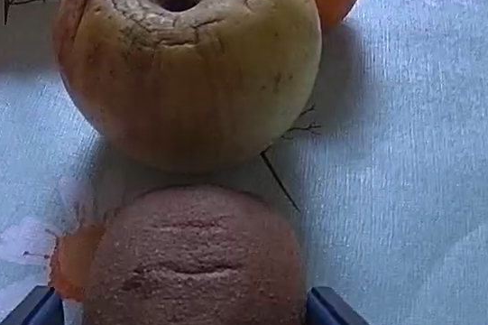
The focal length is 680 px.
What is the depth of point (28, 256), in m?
0.181
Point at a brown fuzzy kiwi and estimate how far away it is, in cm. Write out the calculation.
Position in the image: (194, 314)
Opposite edges: (82, 316), (302, 322)
Size in pixels = √((302 − 82)² + (322 − 316)²) = 220 px
Real size ≈ 4.1 cm
Distance from the camera = focal length × real size ÷ size in pixels = 680 × 4.1 ÷ 220 = 12.7 cm
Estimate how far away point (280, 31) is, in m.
0.163
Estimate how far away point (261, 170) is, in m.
0.199
